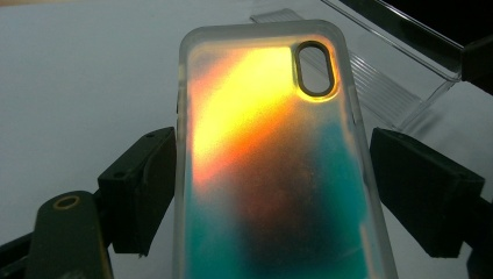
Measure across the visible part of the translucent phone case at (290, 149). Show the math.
Actual size ≈ 6.5 cm
Opposite edges: (177, 149), (368, 149)
Size in the image = 368 − 177 = 191 px
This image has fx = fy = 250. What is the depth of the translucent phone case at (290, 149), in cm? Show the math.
Depth = focal length × actual size / size in the image = 250 × 6.5 / 191 = 8.5 cm
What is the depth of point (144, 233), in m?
0.072
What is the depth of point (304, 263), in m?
0.075
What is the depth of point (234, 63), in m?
0.095
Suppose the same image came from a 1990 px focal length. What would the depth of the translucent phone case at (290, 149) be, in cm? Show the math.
Depth = focal length × actual size / size in the image = 1990 × 6.5 / 191 = 67.7 cm
